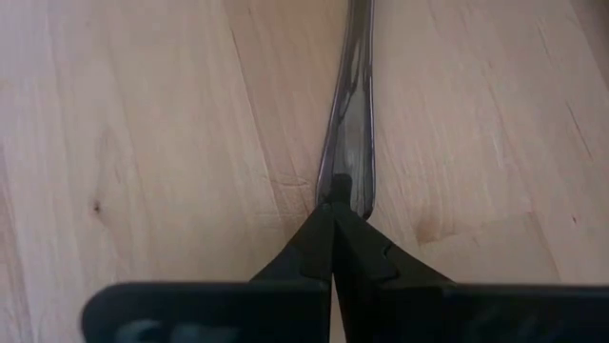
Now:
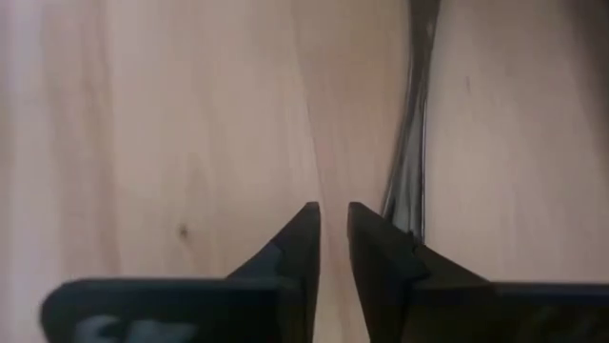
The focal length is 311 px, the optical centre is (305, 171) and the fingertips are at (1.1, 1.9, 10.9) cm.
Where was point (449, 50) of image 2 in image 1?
out of view
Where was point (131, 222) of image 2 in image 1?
[33, 203]
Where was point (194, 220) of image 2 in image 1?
[108, 195]
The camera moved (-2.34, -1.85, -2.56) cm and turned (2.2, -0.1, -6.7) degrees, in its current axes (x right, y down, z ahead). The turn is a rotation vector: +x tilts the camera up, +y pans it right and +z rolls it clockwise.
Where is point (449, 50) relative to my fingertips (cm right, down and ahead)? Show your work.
In image 1: out of view, so can't triangulate
Depth ≈ 15.9 cm
Right of the camera = (x - centre x) · depth / focal length = (449 - 305) · 15.9 / 311 = 7.4 cm
Down from the camera = (y - centre y) · depth / focal length = (50 - 171) · 15.9 / 311 = -6.2 cm
Offset = (right, down, depth) - fingertips = (7.4, -6.2, 15.9) - (1.1, 1.9, 10.9) = (6.3, -8.1, 5.0) cm
Between the fingers? no
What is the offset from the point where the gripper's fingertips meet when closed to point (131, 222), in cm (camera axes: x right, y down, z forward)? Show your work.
In image 1: (33, 203)
Lens distortion: small
Without the rotation = (33, 203) rotated by (-2.2, 0.1, 6.7) degrees = (31, 183)
Parallax in x = 31 - 131 = -100 px
Pixels from centre = 31 - 305 = -274 px
Depth = (focal length · move right - pixels from centre · move ahead) / parallax = (311 · (-2.34) - (-274) · (-2.56)) / (-100) = (-727.74 - 701.44) / (-100) = -1429.18 / (-100) = 14.3 cm
Right of the camera = (x - centre x) · depth / focal length = (131 - 305) · 14.3 / 311 = -8.0 cm
Down from the camera = (y - centre y) · depth / focal length = (222 - 171) · 14.3 / 311 = 2.3 cm
Offset = (right, down, depth) - fingertips = (-8.0, 2.3, 14.3) - (1.1, 1.9, 10.9) = (-9.1, 0.4, 3.4) cm
Between the fingers? no
